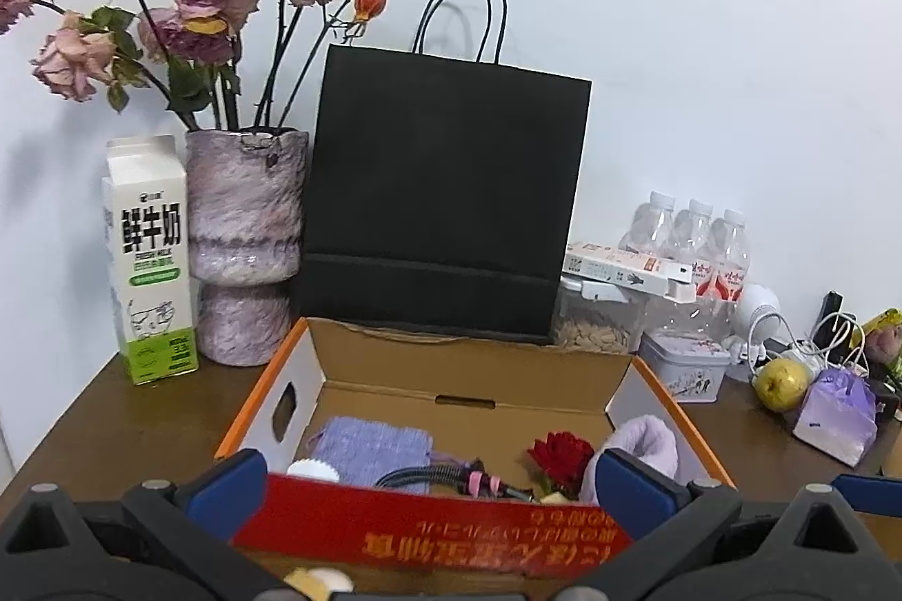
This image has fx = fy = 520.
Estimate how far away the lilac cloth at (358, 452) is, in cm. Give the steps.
Real span ≈ 9.8 cm
Edges: (309, 444), (429, 465)
Span in pixels = sqrt((429 - 309)^2 + (465 - 444)^2) = 122 px
Depth = focal length * real span / span in pixels = 520 * 9.8 / 122 = 41.8 cm
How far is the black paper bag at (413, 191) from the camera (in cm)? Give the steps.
Real span ≈ 24.9 cm
Edges: (309, 176), (570, 214)
Span in pixels = sqrt((570 - 309)^2 + (214 - 176)^2) = 264 px
Depth = focal length * real span / span in pixels = 520 * 24.9 / 264 = 49.0 cm
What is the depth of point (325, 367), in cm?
48.8
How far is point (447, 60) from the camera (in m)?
0.428
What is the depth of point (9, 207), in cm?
51.1
